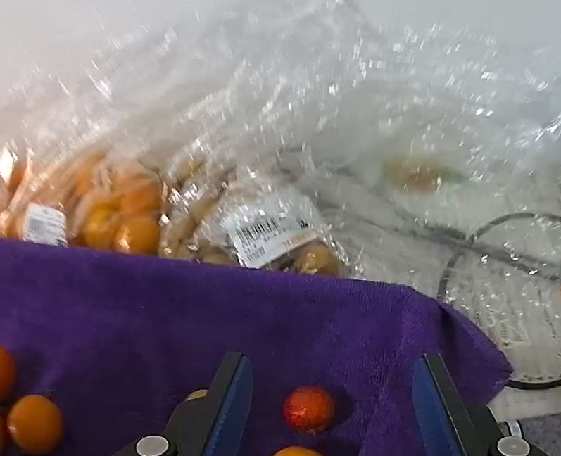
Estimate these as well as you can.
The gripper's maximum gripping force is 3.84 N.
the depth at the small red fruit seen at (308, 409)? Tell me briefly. Maybe 18.4 centimeters.
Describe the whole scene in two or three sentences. A gripper with two dark, blue-lined fingers reaches over a purple cloth with a few small round red and orange items on it. Behind the cloth are clear plastic bags, some holding orange and brownish produce and bearing white labels. A dark cable curves across the pale surface on the right.
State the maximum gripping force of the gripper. The gripper's maximum gripping force is 3.84 N.
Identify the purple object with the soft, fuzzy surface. It is a purple cloth that looks like a towel.
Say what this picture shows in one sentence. It shows a gripper above a purple cloth with small round produce on it, in front of clear plastic bags of orange and brown produce.
